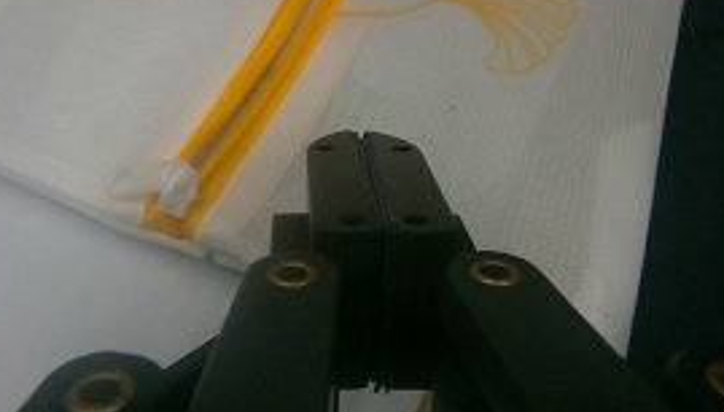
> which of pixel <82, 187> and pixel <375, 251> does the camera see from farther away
pixel <82, 187>
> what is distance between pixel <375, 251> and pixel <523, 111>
0.082 meters
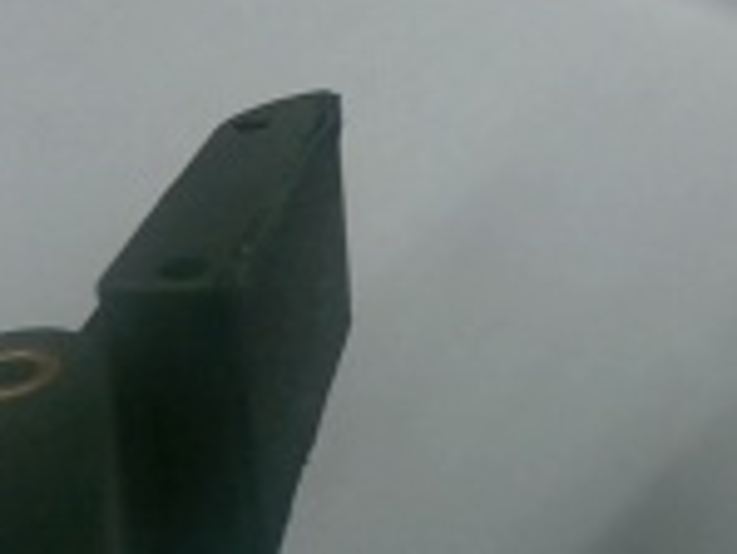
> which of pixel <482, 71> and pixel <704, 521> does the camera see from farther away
pixel <482, 71>
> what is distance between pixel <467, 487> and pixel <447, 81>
0.074 meters
